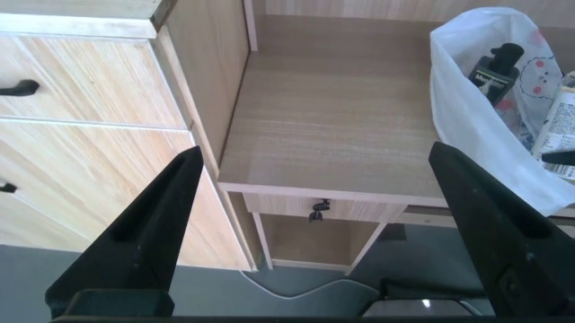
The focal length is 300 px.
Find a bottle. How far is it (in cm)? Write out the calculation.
Location: (494, 75)
Opposite edges: (487, 56), (514, 83)
Apparent span = √((514 − 487)² + (83 − 56)²) = 38 px
Physical span ≈ 5.7 cm
Depth = focal length × physical span ÷ apparent span = 300 × 5.7 ÷ 38 = 45.0 cm
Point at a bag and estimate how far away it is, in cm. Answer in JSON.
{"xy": [472, 128], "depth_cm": 39.7}
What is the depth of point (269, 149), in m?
0.48
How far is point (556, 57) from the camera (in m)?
0.60
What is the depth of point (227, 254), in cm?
83.7
